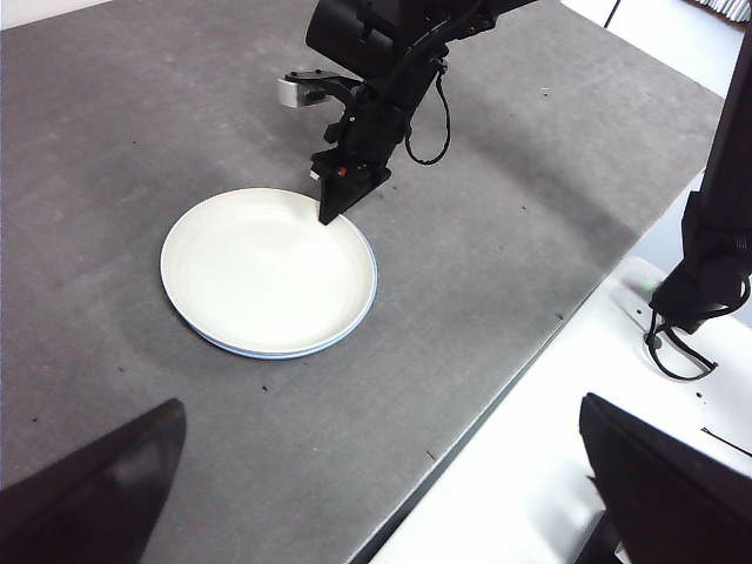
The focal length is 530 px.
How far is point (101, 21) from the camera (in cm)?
75.5
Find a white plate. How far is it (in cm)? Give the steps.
Pixel: (270, 282)
Edge pixels: (161, 273), (376, 273)
Span in pixels = 376 - 161 = 215 px
Actual span ≈ 20.6 cm
Distance = focal length · actual span / span in pixels = 530 · 20.6 / 215 = 50.8 cm
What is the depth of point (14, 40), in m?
0.70
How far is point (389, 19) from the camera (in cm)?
43.4
